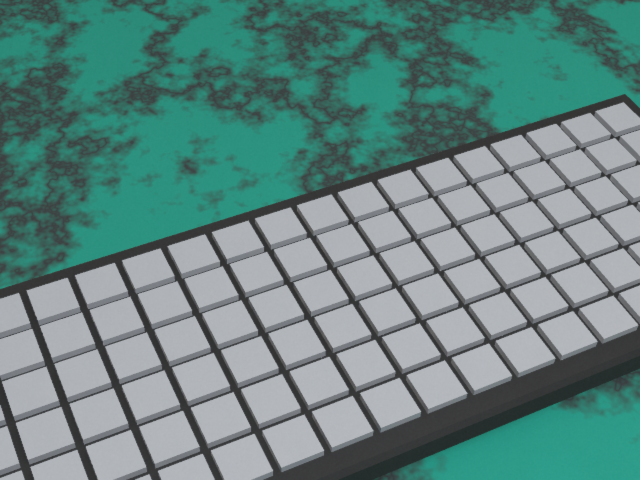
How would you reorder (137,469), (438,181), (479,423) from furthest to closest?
(438,181) → (479,423) → (137,469)

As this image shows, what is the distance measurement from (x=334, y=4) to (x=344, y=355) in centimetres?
24.8

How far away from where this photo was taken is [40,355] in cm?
38.4

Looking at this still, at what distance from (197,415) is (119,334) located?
47mm

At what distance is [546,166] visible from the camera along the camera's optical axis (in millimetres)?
462

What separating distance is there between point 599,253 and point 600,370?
0.06 meters

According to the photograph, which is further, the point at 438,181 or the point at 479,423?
the point at 438,181

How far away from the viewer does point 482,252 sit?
0.43 metres

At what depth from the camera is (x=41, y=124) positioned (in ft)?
1.63

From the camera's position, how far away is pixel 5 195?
463 mm

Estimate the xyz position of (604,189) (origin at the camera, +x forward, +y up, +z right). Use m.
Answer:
(0.453, 0.022, 0.122)

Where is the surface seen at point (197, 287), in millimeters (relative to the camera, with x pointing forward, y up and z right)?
(409, -18, -47)

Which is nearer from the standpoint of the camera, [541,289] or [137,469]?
[137,469]

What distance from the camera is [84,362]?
0.38 meters

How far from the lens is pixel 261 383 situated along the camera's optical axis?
0.38 metres

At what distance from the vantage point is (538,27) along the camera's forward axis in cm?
56.2

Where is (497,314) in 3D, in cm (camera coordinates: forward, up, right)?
(40.4, -2.8, 6.8)

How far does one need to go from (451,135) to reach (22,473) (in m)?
0.25

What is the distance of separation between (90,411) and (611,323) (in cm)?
19.6

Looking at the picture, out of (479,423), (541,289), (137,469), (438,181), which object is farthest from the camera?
(438,181)

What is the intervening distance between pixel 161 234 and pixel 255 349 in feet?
0.28

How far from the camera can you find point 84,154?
0.48 meters
